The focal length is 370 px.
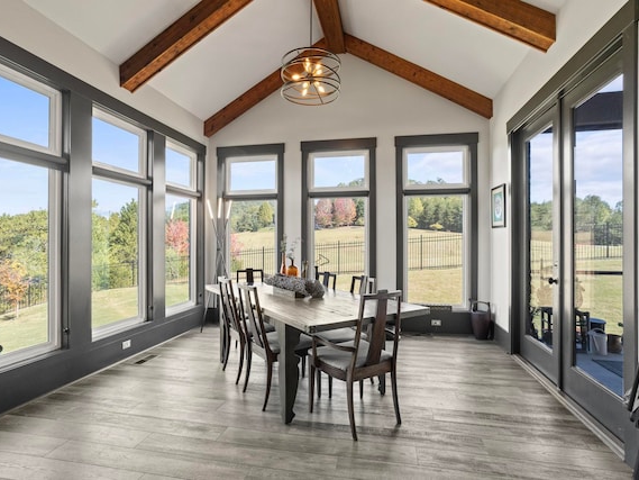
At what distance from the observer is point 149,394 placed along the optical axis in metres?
3.24

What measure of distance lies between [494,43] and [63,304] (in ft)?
16.7

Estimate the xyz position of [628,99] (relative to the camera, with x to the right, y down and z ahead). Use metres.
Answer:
(1.87, -0.85, 2.29)

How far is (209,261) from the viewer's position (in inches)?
242

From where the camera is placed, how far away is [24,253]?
10.6ft

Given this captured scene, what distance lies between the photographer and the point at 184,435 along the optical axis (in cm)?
255

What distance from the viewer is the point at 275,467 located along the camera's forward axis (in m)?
2.19

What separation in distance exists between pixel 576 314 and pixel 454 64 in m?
3.29

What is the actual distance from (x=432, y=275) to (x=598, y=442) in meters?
3.22

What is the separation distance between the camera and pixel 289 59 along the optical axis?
5651mm

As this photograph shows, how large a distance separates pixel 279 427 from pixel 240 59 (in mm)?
4564

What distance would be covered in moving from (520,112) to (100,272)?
16.0 feet

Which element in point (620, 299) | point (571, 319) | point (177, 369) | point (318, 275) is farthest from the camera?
point (318, 275)

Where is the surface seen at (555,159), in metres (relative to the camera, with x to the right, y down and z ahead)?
(2.11, -0.72, 3.37)

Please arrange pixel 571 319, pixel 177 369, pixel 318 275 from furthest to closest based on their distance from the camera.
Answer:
pixel 318 275 > pixel 177 369 > pixel 571 319

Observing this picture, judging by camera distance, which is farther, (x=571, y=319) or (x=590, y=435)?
(x=571, y=319)

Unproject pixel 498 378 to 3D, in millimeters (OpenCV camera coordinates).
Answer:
(1737, 1345, 3664)

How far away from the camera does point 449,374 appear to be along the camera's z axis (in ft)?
12.2

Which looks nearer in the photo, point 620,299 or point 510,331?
point 620,299

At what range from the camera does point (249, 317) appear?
3.08 meters

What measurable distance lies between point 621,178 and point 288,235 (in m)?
4.27

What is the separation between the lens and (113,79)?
13.4 ft

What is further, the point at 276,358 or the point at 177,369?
the point at 177,369
